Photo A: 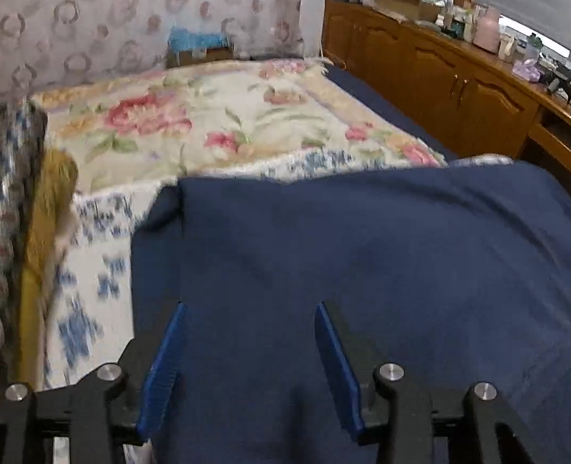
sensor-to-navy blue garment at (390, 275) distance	21.1 cm.
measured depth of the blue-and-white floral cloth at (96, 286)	18.2 cm.
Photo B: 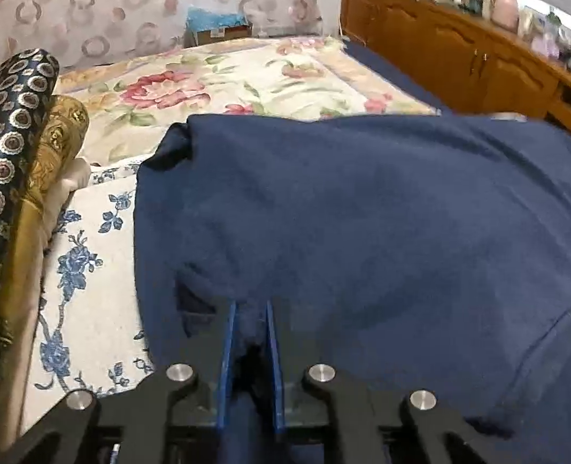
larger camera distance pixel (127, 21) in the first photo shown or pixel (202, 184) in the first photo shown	Pixel (127, 21) in the first photo shown.
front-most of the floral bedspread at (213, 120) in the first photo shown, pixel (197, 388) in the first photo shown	Pixel (197, 388) in the first photo shown.
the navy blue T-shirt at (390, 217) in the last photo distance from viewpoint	18.3 cm.
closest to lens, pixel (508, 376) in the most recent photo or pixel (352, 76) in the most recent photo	Pixel (508, 376) in the most recent photo.
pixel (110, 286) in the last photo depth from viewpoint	15.4 cm.
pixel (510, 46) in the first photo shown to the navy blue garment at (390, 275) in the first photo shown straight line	160.0 cm.
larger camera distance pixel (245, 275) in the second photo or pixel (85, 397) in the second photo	Pixel (245, 275) in the second photo.
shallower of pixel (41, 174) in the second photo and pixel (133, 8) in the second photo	Pixel (41, 174) in the second photo.
